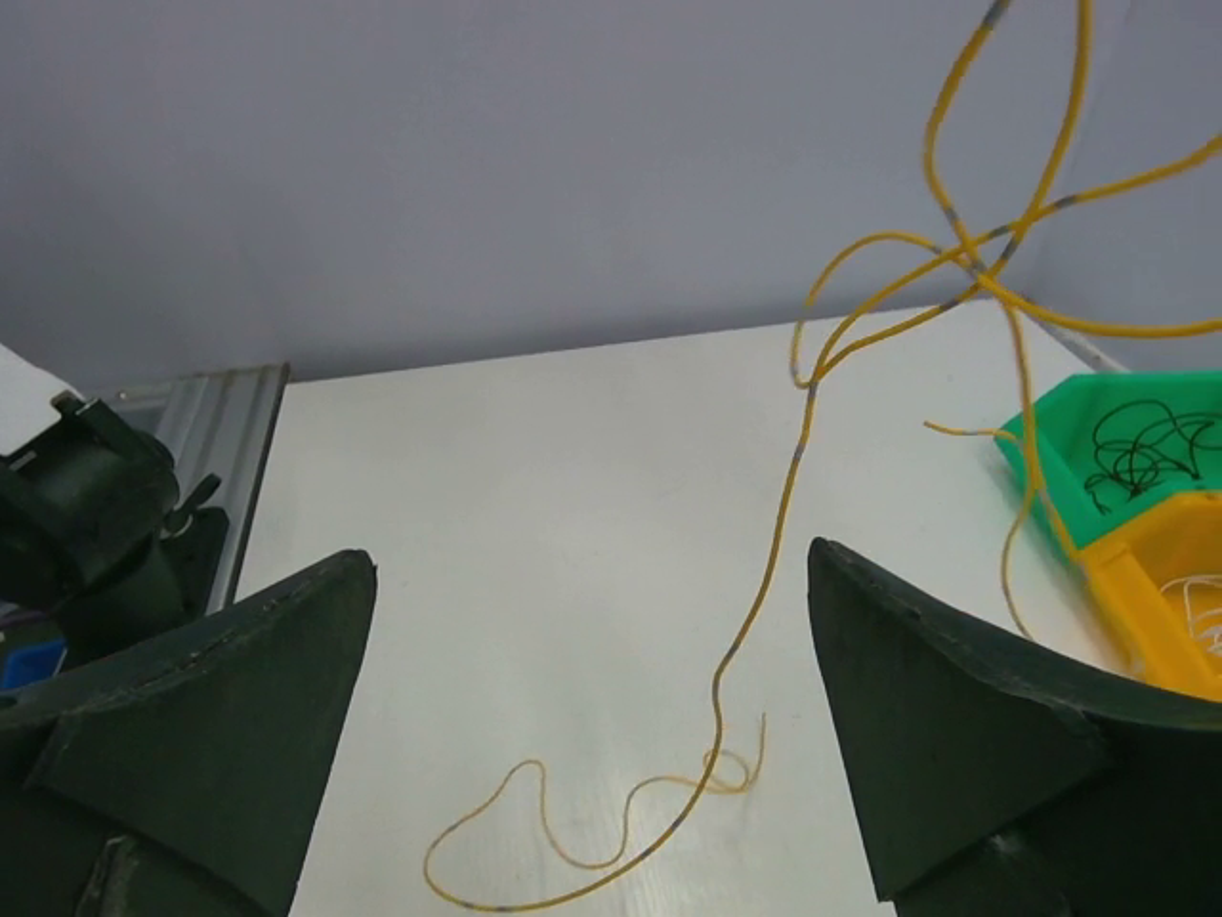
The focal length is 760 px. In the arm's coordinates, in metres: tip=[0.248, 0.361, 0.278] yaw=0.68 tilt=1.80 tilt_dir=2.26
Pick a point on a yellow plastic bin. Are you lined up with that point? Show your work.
Yellow plastic bin: pixel (1152, 572)
Spot straight below the gripper: below the picture
Offset right in the picture ≈ 0.329 m
Offset up in the picture ≈ 0.213 m
Picture right, in the arm's axes = (cos(yaw), sin(yaw)) = (cos(0.68), sin(0.68)) = (0.778, 0.629)
Picture up, in the arm's axes = (-sin(yaw), cos(yaw)) = (-0.629, 0.778)
Move = offset right × picture right + offset up × picture up = 0.329 × (0.778, 0.629) + 0.213 × (-0.629, 0.778) = (0.122, 0.373) m
Target = tip + move = (0.248, 0.361) + (0.122, 0.373) = (0.370, 0.734) m
Distance to move = √(0.122² + 0.373²) = 0.392 m
Lined up (within 0.02 m)? 0.392 ≥ 0.02, so no
